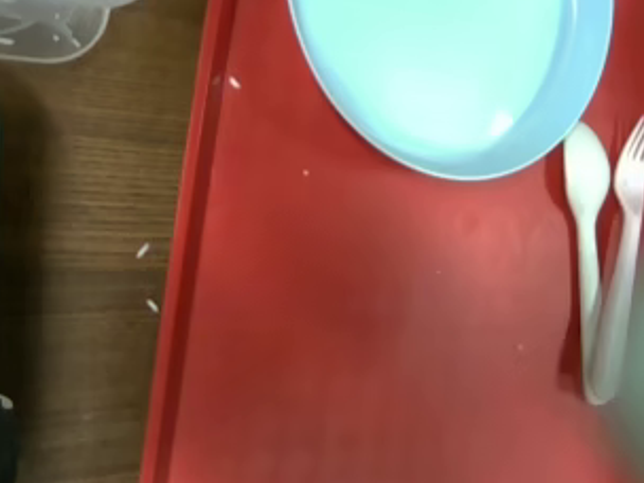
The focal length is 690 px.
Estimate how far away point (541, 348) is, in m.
0.37
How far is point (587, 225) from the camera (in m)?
0.37
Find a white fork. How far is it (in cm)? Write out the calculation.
Pixel: (636, 155)
Edges: (598, 404), (643, 117)
Size in pixels = √((643 − 598)² + (404 − 117)²) = 291 px
Actual size ≈ 16.3 cm
Distance from the camera = focal length × actual size ÷ size in pixels = 690 × 16.3 ÷ 291 = 38.6 cm
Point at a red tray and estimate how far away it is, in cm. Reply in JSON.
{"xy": [369, 335], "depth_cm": 32.0}
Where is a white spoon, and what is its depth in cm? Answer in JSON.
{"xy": [585, 155], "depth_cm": 36.8}
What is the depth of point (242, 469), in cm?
29.3
